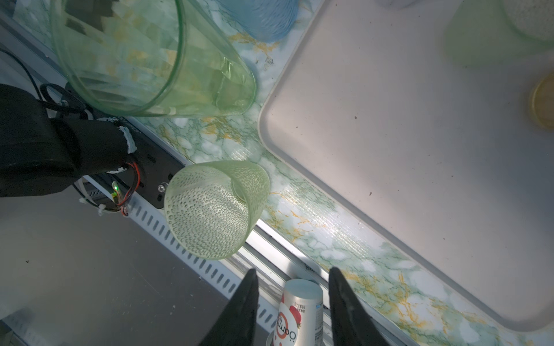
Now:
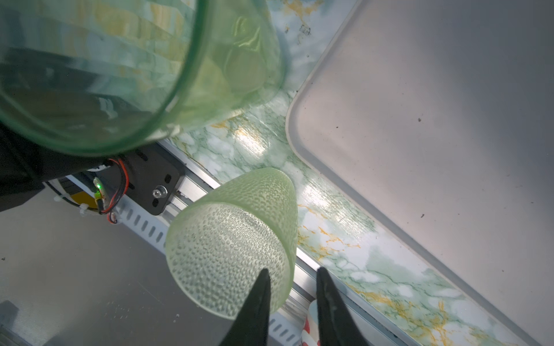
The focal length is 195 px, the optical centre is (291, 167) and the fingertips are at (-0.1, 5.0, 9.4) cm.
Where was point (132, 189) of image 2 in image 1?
[142, 187]
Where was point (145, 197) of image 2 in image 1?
[152, 194]
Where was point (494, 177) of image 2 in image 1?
[419, 157]
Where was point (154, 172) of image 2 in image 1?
[160, 172]
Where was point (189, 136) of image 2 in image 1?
[188, 142]
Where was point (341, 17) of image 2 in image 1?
[292, 51]
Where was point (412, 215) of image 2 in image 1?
[363, 194]
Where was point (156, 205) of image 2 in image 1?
[160, 199]
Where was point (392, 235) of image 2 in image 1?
[350, 213]
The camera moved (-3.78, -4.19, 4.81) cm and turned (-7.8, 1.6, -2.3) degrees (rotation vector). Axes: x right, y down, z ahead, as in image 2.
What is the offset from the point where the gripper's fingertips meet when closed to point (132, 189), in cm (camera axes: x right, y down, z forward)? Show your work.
Same point in image 1: (142, 187)
Lens distortion: small
Corrected for the turn = (142, 187) rotated by (7.8, -1.6, 2.3) degrees = (133, 154)
Shift in y = 154 - 189 = -35 px
Pixels from centre = 154 - 167 = -13 px
Depth = (focal length * move down - pixels from centre * move ahead) / shift = (195 * (-4.19) - (-13) * 4.81) / (-35) = (-817.05 - (-62.53)) / (-35) = -754.52 / (-35) = 21.6 cm
Right of the camera ≈ -17.9 cm
Down from the camera ≈ 2.2 cm
From the fingertips = (right, down, depth) - fingertips = (-17.9, 2.2, 21.6) - (-0.1, 5.0, 9.4) = (-17.8, -2.8, 12.2) cm
Would closing now pinch that exact spot? no
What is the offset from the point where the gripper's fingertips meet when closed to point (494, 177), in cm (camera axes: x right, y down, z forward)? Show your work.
Same point in image 1: (419, 157)
Lens distortion: small
Corrected for the turn = (419, 157) rotated by (7.8, -1.6, 2.3) degrees = (414, 136)
Shift in x = 414 - 494 = -80 px
Pixels from centre = 414 - 291 = 123 px
Depth = (focal length * move right - pixels from centre * move ahead) / shift = (195 * (-3.78) - 123 * 4.81) / (-80) = (-737.1 - 591.63) / (-80) = -1328.73 / (-80) = 16.6 cm
Right of the camera = (x - centre x) * depth / focal length = (494 - 291) * 16.6 / 195 = 17.3 cm
Down from the camera = (y - centre y) * depth / focal length = (177 - 167) * 16.6 / 195 = 0.9 cm
From the fingertips = (right, down, depth) - fingertips = (17.3, 0.9, 16.6) - (-0.1, 5.0, 9.4) = (17.4, -4.1, 7.2) cm
Would closing now pinch that exact spot? no
